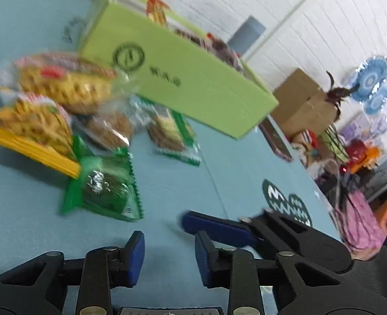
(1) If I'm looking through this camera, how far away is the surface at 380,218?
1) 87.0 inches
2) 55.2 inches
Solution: 1
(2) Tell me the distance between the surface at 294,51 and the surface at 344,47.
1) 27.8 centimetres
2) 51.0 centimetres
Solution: 1
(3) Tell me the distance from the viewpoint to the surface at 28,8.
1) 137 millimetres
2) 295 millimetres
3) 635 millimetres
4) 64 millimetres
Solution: 2
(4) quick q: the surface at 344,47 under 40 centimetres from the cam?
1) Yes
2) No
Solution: 2
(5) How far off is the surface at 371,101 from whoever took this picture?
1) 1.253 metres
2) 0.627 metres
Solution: 1
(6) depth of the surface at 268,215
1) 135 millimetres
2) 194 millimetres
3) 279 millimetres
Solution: 2
